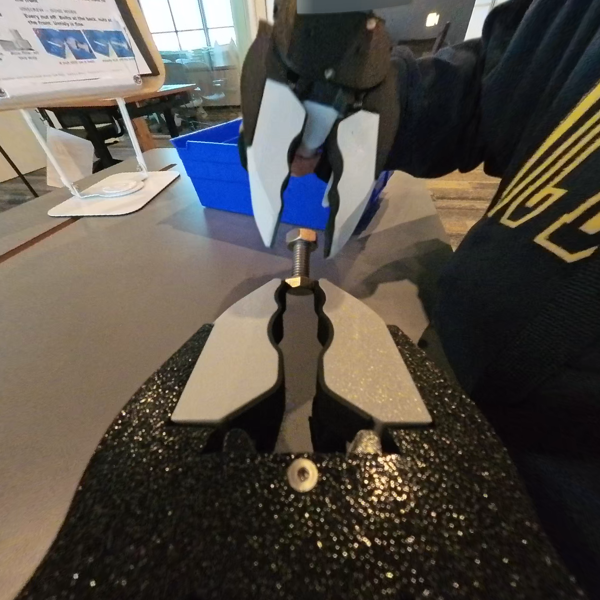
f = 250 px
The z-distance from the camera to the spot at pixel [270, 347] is 0.085 m.
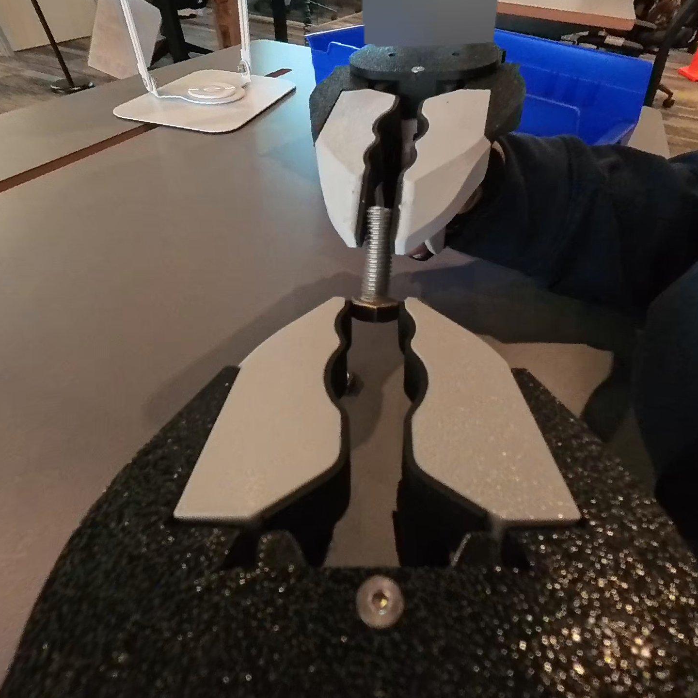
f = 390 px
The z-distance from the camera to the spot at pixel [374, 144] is 0.137 m.
